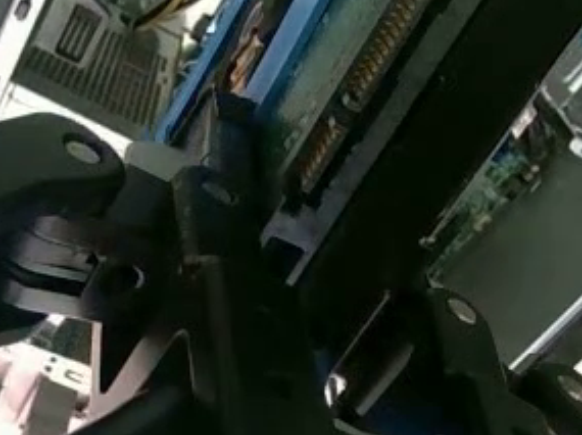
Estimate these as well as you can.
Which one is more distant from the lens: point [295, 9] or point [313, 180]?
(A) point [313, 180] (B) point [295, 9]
(B) point [295, 9]
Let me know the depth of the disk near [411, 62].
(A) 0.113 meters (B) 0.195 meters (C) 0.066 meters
(A) 0.113 meters
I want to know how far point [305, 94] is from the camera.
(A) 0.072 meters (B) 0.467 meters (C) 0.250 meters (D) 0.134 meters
(D) 0.134 meters
